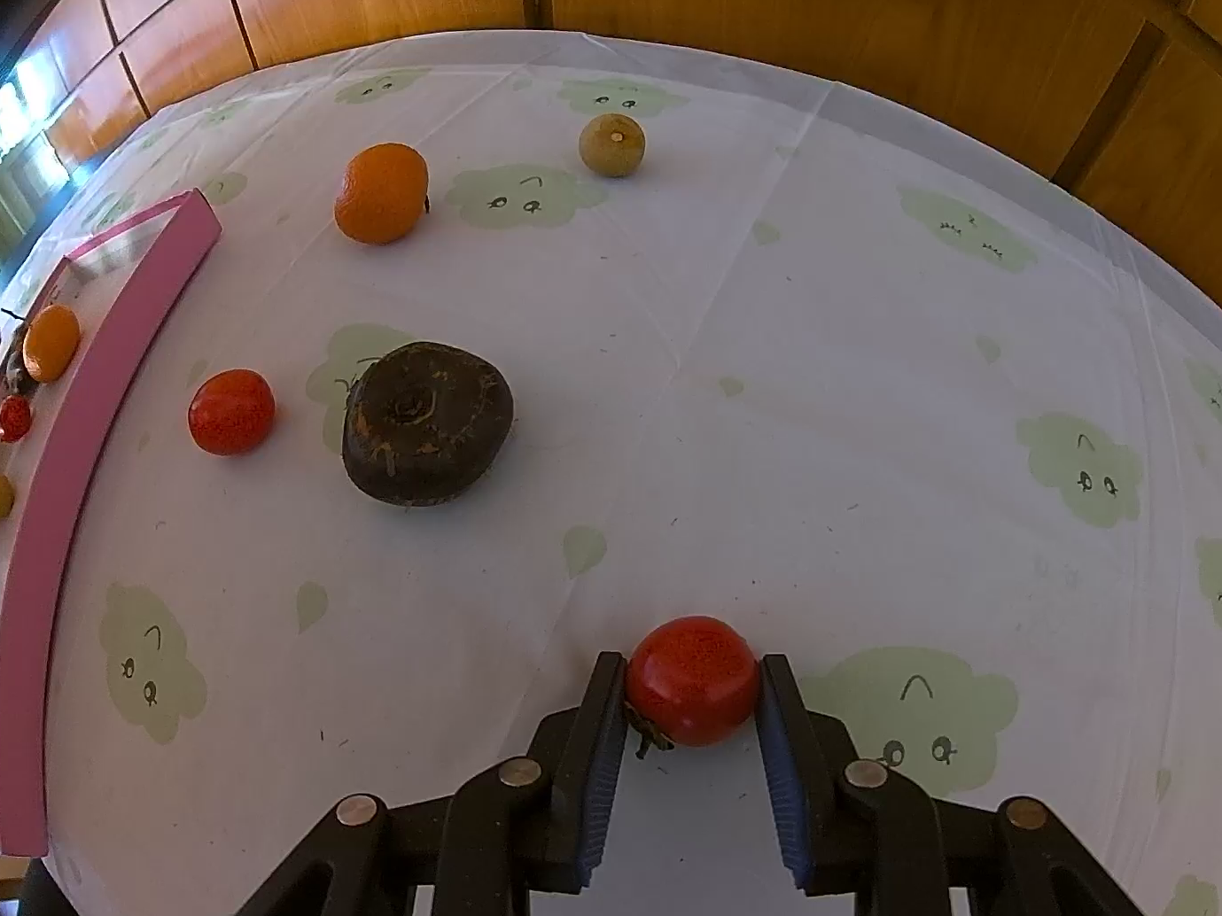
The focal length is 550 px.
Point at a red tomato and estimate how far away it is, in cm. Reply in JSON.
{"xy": [690, 679], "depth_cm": 10.5}
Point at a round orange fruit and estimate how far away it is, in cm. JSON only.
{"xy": [380, 204], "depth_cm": 14.2}
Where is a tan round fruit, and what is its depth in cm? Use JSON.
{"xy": [611, 143], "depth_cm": 16.5}
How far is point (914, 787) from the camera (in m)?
0.074
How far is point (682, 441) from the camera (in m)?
0.143
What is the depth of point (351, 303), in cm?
15.1
